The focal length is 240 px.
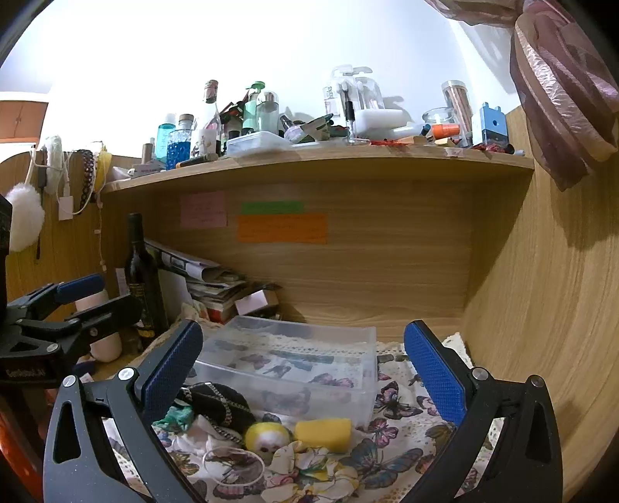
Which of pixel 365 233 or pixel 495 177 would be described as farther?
pixel 365 233

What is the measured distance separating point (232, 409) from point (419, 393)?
0.271 meters

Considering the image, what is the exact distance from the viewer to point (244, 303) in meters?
0.484

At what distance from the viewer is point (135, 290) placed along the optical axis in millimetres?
361

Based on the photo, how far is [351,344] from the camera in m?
0.414

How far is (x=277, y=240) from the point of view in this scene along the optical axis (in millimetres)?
523

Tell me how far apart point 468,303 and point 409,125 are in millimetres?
388

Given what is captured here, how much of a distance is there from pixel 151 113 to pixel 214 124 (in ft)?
1.601

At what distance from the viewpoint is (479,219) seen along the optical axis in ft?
1.279

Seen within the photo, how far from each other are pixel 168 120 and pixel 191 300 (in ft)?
1.337

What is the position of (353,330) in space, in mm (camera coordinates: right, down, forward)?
(82, 127, 389)

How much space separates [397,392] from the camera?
0.305m

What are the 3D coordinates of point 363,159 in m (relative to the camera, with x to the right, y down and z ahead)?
(0.068, -0.114, 0.261)

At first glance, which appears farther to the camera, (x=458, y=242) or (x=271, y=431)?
(x=458, y=242)

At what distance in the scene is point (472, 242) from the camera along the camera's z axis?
0.421 m

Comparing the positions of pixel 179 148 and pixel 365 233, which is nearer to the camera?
pixel 179 148

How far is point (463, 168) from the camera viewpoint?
0.882 feet
